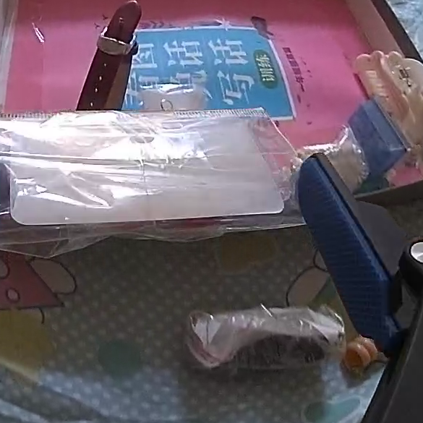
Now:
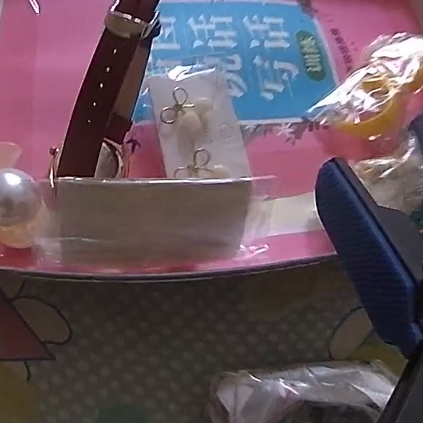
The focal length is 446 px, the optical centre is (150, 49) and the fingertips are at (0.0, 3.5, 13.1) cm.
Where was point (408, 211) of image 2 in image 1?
[350, 188]
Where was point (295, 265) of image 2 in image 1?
[254, 233]
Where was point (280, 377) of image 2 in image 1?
[243, 313]
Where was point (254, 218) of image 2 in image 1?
[225, 200]
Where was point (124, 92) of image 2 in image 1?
[113, 95]
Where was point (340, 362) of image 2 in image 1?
[295, 307]
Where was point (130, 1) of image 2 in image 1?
[114, 29]
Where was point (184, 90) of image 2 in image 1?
[170, 102]
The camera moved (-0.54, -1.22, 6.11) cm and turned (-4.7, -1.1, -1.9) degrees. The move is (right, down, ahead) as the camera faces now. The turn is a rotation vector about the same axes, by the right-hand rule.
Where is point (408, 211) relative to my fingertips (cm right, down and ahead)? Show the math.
In image 1: (350, 188)
Lens distortion: too large to triangulate
Depth by eye ≈ 18.4 cm
Right of the camera ≈ 12.8 cm
Down from the camera ≈ 8.0 cm
From the fingertips = (right, down, depth) − fingertips = (12.8, 8.0, 18.4) − (0.0, 3.5, 13.1) = (12.8, 4.5, 5.3) cm
Would closing now pinch that exact spot? no
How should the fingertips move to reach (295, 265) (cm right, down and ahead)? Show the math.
In image 1: (254, 233)
Lens distortion: too large to triangulate
Depth by eye ≈ 13.9 cm
Right of the camera ≈ 5.1 cm
Down from the camera ≈ 7.7 cm
From the fingertips = (right, down, depth) − fingertips = (5.1, 7.7, 13.9) − (0.0, 3.5, 13.1) = (5.1, 4.2, 0.8) cm
Would closing now pinch that exact spot? no
